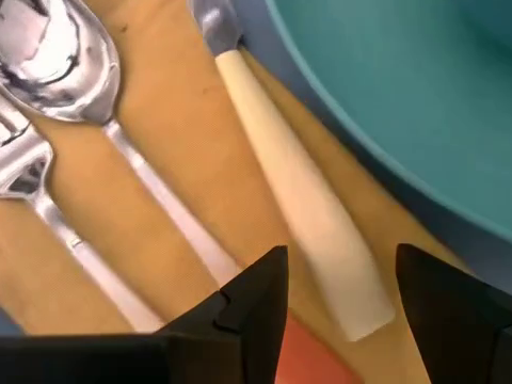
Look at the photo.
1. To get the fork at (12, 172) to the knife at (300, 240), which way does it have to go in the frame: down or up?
down
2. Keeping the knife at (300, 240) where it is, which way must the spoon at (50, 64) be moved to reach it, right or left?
right
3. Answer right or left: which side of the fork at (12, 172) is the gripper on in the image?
right
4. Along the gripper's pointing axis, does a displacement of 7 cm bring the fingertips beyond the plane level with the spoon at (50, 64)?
yes
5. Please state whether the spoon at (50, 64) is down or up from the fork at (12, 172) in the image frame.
up
